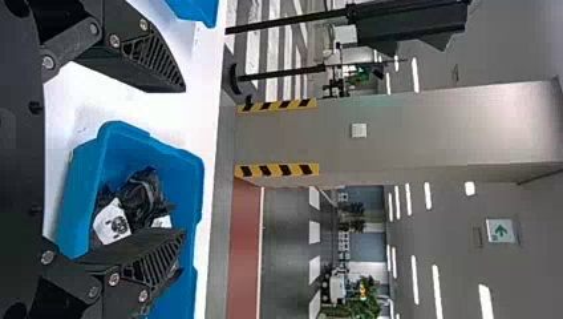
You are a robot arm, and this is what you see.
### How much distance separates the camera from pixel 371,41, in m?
Around 2.051m.

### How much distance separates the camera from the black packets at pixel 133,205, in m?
Around 0.414m.

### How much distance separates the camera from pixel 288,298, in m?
Around 4.633m.

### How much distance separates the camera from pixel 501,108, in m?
Around 2.277m.

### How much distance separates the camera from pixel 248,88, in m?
Around 3.178m.

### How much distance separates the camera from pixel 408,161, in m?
Around 2.340m.

